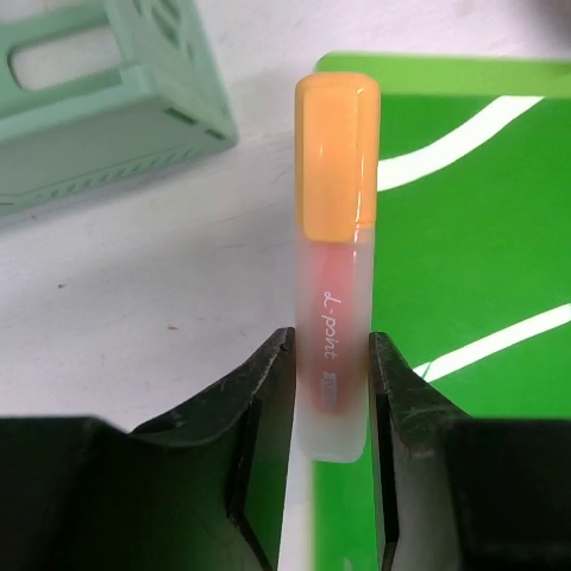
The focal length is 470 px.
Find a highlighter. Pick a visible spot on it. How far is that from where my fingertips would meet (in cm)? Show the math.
Where the fingertips would meet: pixel (333, 342), depth ≈ 14.9 cm
Highlighter: pixel (337, 104), depth ≈ 12.4 cm
Forward = object depth - fingertip depth = 12.4 - 14.9 = -2.5 cm
Right of the fingertips ≈ 0.2 cm
Down from the fingertips ≈ -6.6 cm
Total distance = √(forward² + right² + down²) = √((-2.5)² + 0.2² + (-6.6)²) = 7.1 cm
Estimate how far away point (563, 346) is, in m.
0.200
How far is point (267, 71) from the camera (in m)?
0.176
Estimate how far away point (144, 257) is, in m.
0.188
